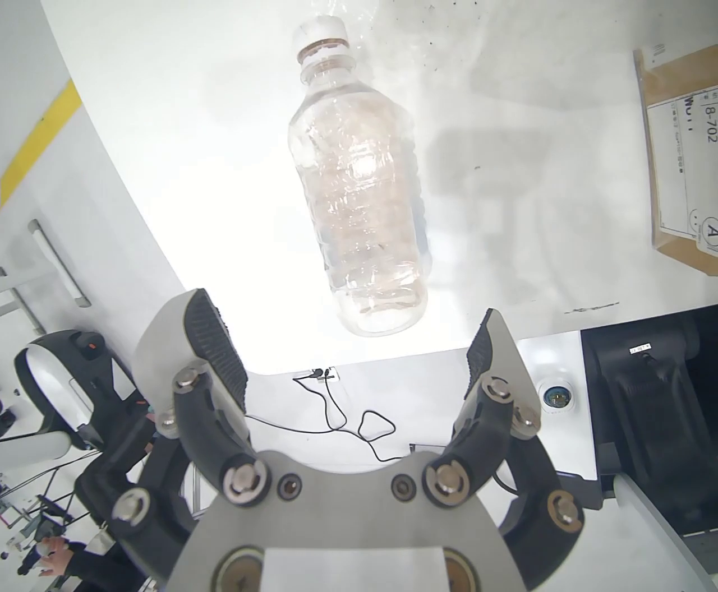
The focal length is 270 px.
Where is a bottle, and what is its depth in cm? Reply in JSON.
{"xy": [359, 185], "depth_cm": 15.1}
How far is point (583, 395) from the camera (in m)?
0.500
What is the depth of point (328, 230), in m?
0.165
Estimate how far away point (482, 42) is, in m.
0.147
